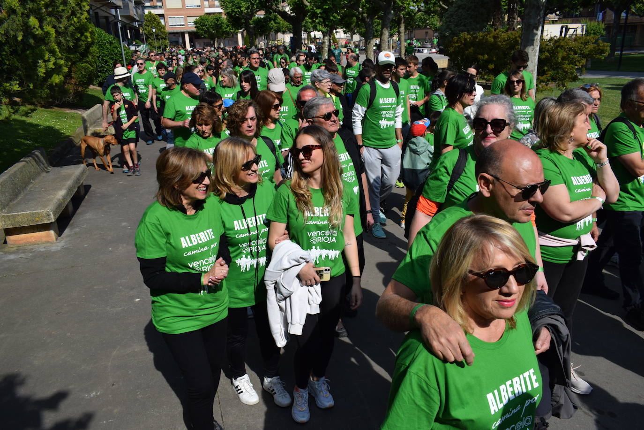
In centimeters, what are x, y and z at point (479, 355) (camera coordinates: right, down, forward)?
(55, 49, 168)

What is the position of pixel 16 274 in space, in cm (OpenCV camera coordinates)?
(-375, 73, 591)

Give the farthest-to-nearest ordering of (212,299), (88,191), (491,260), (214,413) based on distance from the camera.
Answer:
1. (88,191)
2. (214,413)
3. (212,299)
4. (491,260)

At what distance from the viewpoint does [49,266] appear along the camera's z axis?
612 centimetres

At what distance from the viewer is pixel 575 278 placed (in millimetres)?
3527

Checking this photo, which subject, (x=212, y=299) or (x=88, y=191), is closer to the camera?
(x=212, y=299)

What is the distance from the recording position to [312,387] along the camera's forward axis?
11.9 ft

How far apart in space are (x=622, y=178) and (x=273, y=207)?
3.22 metres

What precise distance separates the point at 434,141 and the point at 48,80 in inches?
226

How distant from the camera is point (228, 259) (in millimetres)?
3256

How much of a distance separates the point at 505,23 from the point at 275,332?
34910mm

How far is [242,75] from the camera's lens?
7480 mm

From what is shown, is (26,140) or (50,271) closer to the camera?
(50,271)

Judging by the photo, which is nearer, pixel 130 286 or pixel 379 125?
pixel 130 286

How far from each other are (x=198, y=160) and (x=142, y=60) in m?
19.7

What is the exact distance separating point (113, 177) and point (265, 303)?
26.4 feet

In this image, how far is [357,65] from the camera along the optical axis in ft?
45.8

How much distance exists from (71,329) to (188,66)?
7.02 m

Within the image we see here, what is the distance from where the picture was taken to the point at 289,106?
770cm

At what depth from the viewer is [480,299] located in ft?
5.57

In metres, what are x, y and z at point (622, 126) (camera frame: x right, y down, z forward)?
(2.63, -0.77, 4.21)

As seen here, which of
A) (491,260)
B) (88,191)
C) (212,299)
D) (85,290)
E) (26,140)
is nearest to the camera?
(491,260)

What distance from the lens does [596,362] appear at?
407cm
